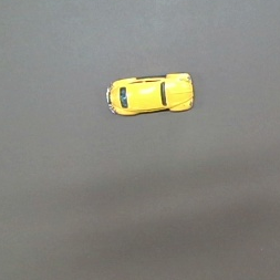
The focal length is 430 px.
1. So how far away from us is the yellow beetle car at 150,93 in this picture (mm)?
The depth is 532 millimetres.
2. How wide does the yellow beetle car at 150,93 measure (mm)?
That'd be about 43 millimetres.
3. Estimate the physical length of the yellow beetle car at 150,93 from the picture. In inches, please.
That's around 4.3 inches.
